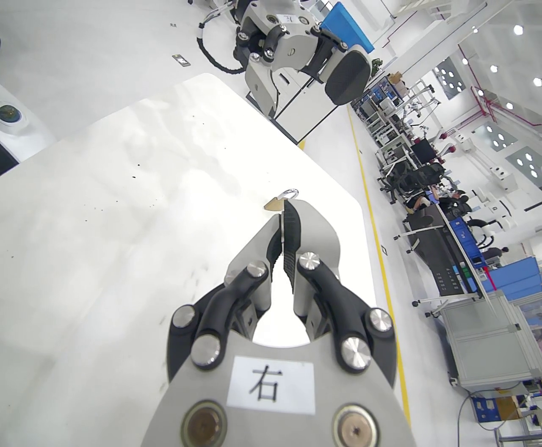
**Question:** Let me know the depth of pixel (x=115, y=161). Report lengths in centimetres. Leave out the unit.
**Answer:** 24.3

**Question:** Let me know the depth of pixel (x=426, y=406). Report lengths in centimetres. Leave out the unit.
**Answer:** 153.9

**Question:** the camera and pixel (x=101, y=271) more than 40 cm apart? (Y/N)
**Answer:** N.

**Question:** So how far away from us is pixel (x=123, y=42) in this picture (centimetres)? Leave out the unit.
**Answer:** 128.3

